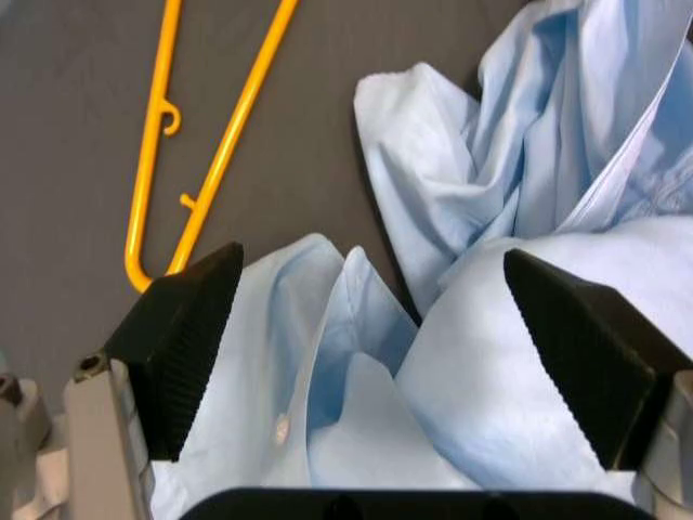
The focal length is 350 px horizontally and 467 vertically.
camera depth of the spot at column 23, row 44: 33.9 cm
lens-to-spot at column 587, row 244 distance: 16.7 cm
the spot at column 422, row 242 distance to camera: 24.6 cm
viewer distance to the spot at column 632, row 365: 7.6 cm
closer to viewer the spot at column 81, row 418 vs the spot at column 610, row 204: The spot at column 81, row 418
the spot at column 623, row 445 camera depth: 7.9 cm
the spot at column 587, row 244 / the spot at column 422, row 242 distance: 10.0 cm
